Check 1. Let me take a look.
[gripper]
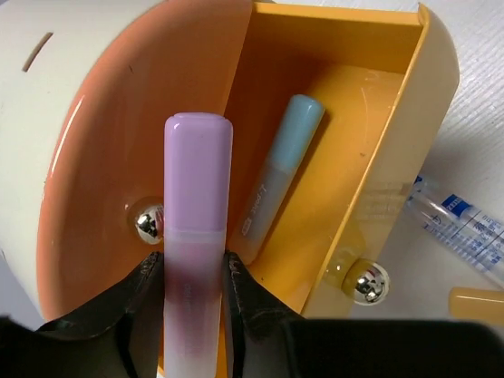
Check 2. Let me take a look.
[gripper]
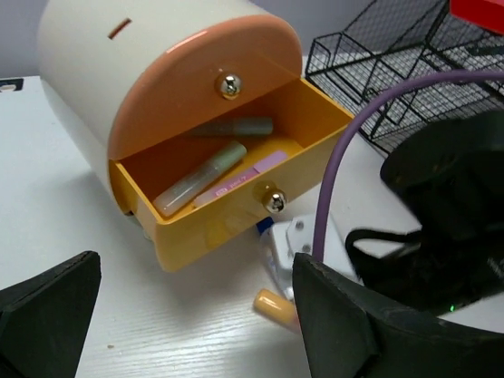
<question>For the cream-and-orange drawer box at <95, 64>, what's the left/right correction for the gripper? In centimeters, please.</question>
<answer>left: 8.6</answer>
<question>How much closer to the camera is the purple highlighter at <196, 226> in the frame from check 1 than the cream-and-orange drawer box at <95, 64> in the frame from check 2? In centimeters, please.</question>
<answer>15.4</answer>
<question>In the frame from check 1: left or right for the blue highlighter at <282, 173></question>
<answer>right</answer>
